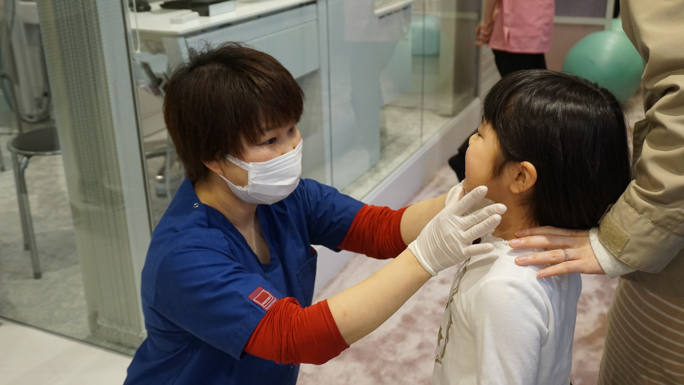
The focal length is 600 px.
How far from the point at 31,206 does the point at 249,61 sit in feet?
3.09

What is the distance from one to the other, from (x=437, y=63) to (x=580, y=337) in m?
1.92

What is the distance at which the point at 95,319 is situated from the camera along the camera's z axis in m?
1.89

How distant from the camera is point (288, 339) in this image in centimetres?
103

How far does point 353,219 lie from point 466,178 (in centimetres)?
38

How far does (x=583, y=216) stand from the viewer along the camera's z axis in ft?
3.37

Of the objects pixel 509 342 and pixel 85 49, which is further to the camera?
pixel 85 49

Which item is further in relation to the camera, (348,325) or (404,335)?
(404,335)

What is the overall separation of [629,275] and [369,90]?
1752mm

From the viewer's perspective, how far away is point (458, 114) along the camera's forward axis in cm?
389

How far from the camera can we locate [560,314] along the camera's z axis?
1.02 m

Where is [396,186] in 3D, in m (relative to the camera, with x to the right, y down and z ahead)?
(0.27, -0.03, 3.02)

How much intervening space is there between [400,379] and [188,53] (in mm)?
1196

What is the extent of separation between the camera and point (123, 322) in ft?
6.20

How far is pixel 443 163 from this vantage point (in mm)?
3691

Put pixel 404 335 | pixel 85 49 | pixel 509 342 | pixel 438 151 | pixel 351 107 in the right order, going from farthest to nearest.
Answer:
1. pixel 438 151
2. pixel 351 107
3. pixel 404 335
4. pixel 85 49
5. pixel 509 342

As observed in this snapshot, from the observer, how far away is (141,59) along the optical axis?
167 centimetres

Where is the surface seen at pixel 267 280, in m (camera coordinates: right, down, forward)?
(-0.16, 0.18, 1.25)

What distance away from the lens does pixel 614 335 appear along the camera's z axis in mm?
1265

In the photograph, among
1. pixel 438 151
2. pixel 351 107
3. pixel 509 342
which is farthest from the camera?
pixel 438 151

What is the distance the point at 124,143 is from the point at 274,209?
24.0 inches

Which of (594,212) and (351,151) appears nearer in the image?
(594,212)

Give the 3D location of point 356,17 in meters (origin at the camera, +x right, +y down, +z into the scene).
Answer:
(0.06, -0.73, 2.50)
